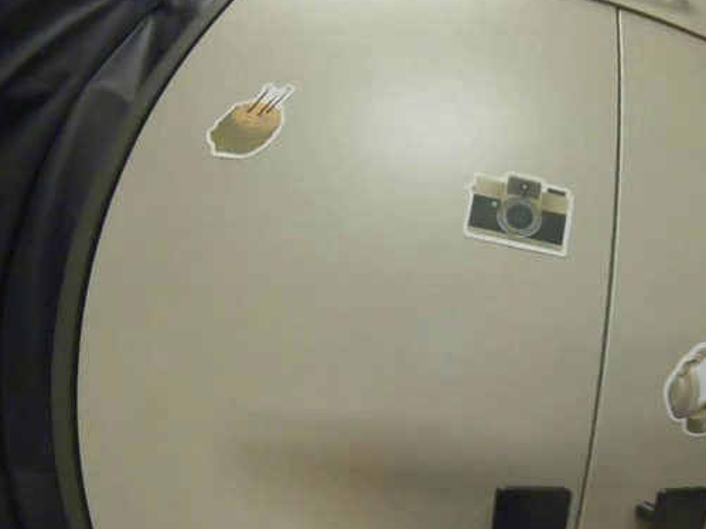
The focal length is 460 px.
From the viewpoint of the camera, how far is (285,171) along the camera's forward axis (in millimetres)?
209

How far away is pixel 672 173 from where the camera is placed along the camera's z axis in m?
0.191

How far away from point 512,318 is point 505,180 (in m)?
0.073

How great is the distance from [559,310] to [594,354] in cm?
2.8

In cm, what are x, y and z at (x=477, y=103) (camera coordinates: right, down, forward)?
(5.5, -9.3, 20.9)

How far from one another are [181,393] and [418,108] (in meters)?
0.185

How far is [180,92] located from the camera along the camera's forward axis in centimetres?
23.0

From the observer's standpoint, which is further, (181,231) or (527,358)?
(181,231)

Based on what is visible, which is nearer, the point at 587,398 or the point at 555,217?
the point at 587,398

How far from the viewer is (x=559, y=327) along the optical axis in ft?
0.584

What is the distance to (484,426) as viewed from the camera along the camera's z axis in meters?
0.172

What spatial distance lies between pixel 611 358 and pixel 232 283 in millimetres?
175

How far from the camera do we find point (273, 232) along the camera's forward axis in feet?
0.665

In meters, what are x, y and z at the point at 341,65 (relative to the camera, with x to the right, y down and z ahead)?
(-0.015, -0.120, 0.223)

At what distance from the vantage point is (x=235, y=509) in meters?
0.176

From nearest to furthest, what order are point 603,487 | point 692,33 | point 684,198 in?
point 603,487
point 684,198
point 692,33

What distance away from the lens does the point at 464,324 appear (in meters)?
0.183

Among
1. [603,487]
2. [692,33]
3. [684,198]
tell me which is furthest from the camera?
[692,33]

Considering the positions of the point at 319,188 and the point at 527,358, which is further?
the point at 319,188

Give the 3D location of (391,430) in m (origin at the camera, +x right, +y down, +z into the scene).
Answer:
(0.013, 0.078, 0.176)

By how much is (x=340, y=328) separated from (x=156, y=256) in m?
0.101

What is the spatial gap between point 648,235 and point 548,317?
0.073 meters

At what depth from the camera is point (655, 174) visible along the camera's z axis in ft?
0.628
